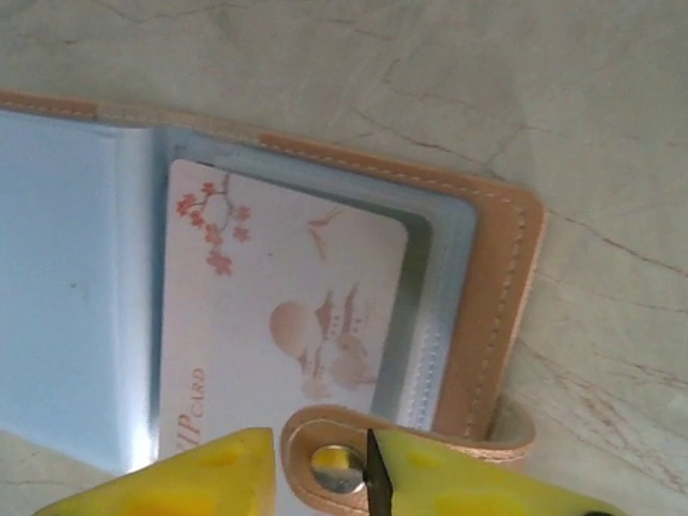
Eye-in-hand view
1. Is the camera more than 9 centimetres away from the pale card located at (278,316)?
yep
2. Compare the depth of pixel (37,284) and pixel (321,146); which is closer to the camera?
pixel (321,146)
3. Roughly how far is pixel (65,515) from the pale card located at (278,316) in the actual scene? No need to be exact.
approx. 6 centimetres
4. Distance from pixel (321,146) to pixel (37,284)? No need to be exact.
approx. 8 centimetres
